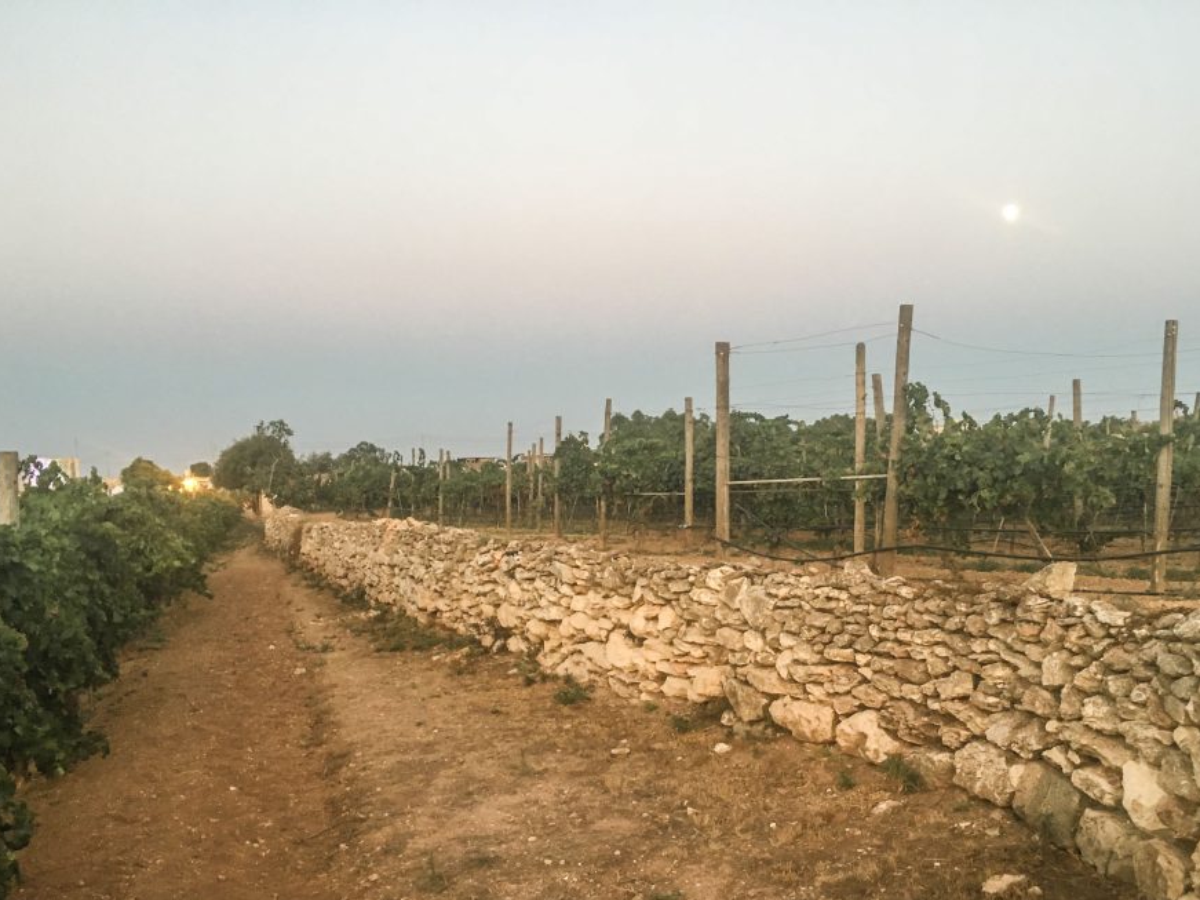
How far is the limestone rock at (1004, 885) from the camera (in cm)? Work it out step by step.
Opposite edges: (981, 889), (1027, 882)
True size ~ 23.8 cm
Size in the image = sqrt((1027 - 981)**2 + (889 - 882)**2) = 47 px
Focal length ~ 890 px
Distance = focal length * true size / size in the image = 890 * 23.8 / 47 = 450.7 cm
